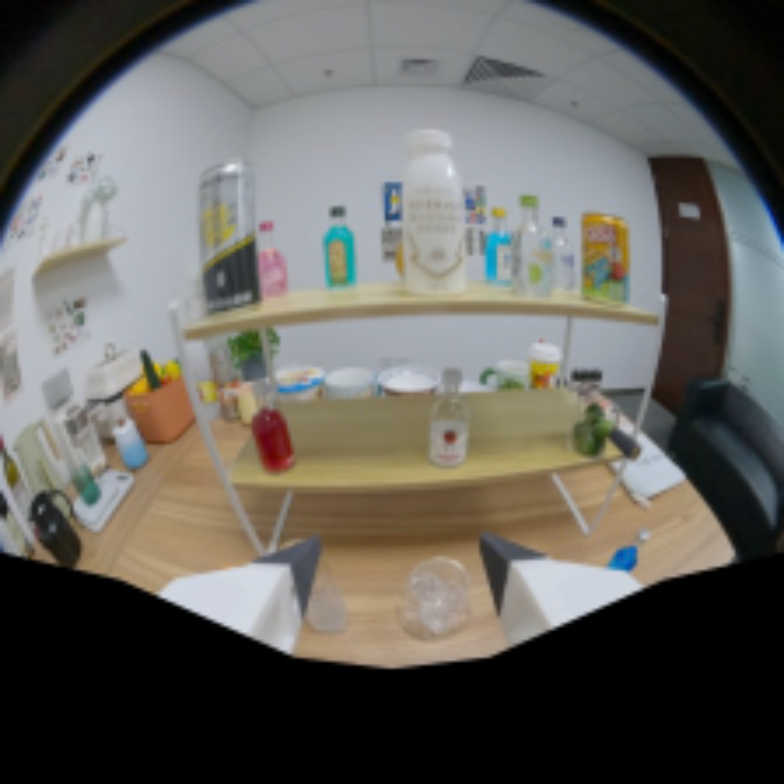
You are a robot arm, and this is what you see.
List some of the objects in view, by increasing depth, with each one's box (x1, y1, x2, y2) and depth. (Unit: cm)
- white bottle: [402, 130, 466, 294]; 19.4 cm
- yellow beverage can: [581, 214, 630, 304]; 20.4 cm
- black silver can: [200, 158, 262, 312]; 21.1 cm
- white bottle: [511, 196, 553, 298]; 22.1 cm
- clear glass cup: [399, 556, 469, 640]; 28.1 cm
- clear glass liquor bottle: [430, 368, 469, 469]; 28.3 cm
- red liquid bottle: [252, 385, 294, 472]; 28.7 cm
- white bottle: [553, 217, 578, 294]; 31.2 cm
- teal liquid bottle: [322, 206, 357, 287]; 31.3 cm
- blue liquid bottle: [486, 206, 511, 287]; 31.3 cm
- pink bottle: [259, 220, 287, 298]; 32.0 cm
- wooden two-tier shelf: [172, 284, 665, 546]; 35.4 cm
- orange storage box: [126, 378, 196, 444]; 60.8 cm

